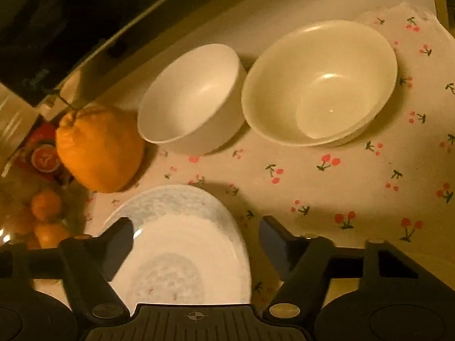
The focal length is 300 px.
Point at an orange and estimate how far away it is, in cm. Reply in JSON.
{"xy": [100, 145], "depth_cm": 28.2}
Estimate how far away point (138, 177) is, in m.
0.320
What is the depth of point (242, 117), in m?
0.247
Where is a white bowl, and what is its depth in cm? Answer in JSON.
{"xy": [316, 88], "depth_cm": 23.2}
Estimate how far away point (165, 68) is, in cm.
29.8
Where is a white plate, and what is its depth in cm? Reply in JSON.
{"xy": [188, 256], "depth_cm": 22.6}
